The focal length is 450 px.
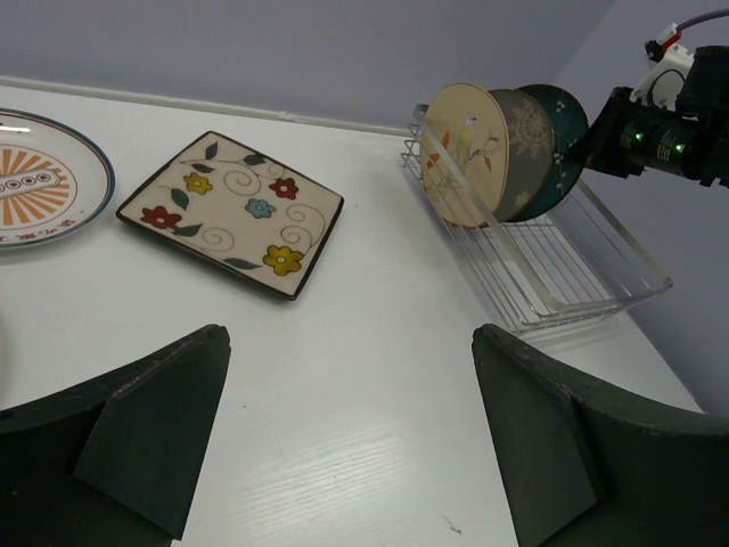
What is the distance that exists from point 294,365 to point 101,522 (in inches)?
14.88

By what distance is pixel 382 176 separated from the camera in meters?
0.74

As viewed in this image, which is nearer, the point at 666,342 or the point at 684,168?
the point at 684,168

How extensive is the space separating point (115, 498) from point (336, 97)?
0.77 meters

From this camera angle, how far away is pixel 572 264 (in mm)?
811

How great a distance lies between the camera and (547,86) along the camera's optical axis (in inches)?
25.00

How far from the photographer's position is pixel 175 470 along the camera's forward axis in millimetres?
110

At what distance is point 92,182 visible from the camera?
1.568 ft

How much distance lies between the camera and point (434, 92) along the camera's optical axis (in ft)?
2.78

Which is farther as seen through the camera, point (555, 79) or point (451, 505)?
point (555, 79)

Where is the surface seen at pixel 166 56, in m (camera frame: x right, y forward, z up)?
(-0.278, 0.610, 0.309)

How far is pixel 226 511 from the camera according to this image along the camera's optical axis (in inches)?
13.86

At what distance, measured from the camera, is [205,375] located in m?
0.13

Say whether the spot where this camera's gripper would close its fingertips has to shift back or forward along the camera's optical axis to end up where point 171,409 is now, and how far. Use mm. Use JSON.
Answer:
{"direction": "back", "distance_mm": 41}

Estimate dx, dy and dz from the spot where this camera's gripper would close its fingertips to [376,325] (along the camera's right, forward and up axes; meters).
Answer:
(0.016, 0.383, -0.038)

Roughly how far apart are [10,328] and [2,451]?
15.67 inches

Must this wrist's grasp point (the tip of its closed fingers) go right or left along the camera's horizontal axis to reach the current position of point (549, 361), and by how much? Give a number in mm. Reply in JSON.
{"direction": "right", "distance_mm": 49}

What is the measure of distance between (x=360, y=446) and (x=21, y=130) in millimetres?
498

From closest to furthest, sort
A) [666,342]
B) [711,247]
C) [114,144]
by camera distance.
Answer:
[114,144]
[711,247]
[666,342]

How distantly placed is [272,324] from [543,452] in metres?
0.41

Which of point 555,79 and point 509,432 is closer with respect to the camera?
point 509,432

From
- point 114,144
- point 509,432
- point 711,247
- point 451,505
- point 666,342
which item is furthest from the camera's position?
point 666,342

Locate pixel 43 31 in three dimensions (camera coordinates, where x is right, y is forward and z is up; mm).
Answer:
(-392, 534, 301)

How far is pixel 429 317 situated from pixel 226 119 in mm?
422

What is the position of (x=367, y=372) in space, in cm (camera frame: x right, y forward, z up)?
(-0.1, 48.7, -10.0)

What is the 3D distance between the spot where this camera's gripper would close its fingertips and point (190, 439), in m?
0.06

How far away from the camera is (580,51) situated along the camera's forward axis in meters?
0.88
